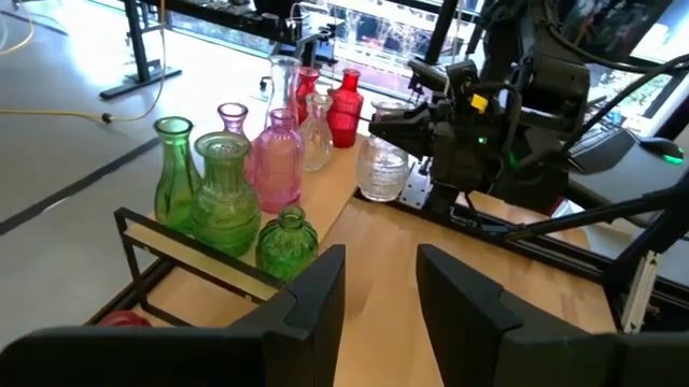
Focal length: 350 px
Between the pink vase located at column 278, row 144 and the green vase located at column 287, row 237, the end effector is closest to the green vase.
